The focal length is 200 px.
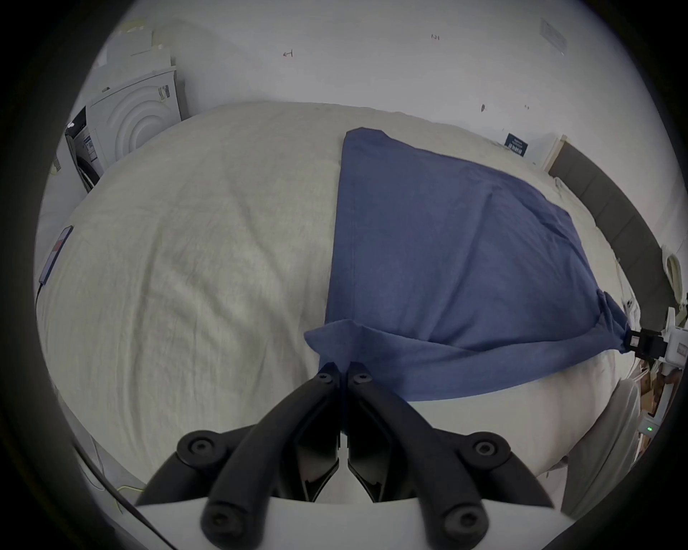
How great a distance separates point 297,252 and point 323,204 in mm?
73

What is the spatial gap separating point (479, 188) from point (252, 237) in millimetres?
372

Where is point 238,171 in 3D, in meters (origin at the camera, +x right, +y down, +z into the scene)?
(-0.156, -0.153, 0.247)

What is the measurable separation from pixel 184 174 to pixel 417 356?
0.407 metres

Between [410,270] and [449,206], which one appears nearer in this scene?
[410,270]

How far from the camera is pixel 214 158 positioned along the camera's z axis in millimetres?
270

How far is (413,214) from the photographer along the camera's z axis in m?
0.227

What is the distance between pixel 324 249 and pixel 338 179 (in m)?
0.124

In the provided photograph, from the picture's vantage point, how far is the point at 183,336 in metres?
0.123

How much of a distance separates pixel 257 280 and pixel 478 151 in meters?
0.760

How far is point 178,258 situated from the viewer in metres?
0.159

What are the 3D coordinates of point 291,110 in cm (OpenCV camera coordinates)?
(-18.0, -56.7, 52.8)

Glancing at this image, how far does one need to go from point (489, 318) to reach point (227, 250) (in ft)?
0.857

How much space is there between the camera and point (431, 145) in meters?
0.418

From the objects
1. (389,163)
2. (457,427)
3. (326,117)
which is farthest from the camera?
(326,117)

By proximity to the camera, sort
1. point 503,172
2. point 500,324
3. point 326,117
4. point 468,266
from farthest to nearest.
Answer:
point 326,117 > point 503,172 > point 468,266 > point 500,324

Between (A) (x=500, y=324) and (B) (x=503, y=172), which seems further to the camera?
(B) (x=503, y=172)

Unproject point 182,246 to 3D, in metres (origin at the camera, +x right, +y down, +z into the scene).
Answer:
(-0.169, -0.030, 0.167)

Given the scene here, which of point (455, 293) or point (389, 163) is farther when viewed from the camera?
point (389, 163)

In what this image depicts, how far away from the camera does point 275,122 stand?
15.85 inches

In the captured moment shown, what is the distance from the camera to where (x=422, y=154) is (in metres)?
0.336

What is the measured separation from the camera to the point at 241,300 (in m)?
0.147

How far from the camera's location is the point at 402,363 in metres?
0.136
